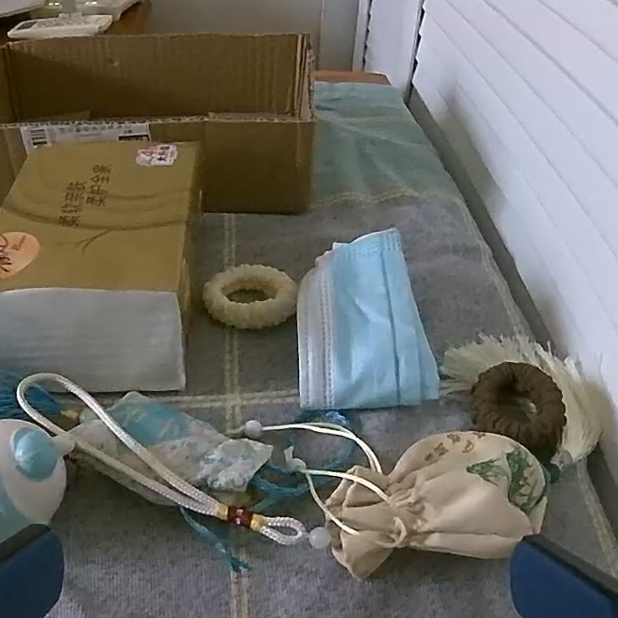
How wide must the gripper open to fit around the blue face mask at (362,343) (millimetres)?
53 millimetres
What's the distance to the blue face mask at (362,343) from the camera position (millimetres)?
301 millimetres
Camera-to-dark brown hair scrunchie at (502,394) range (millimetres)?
305 millimetres
